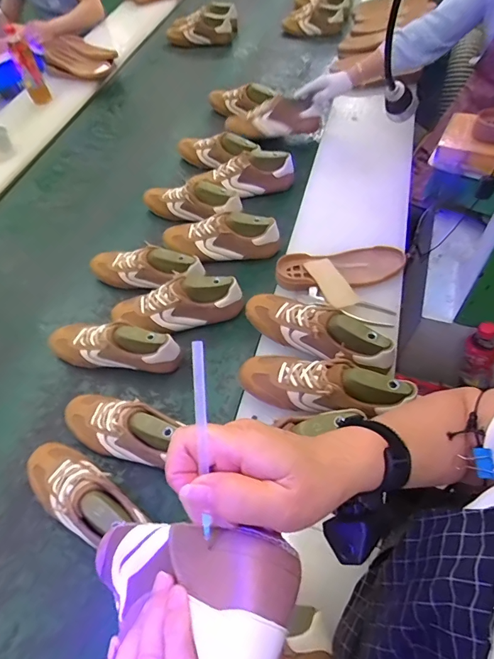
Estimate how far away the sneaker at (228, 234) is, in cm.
95.1
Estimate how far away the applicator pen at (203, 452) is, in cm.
23.2
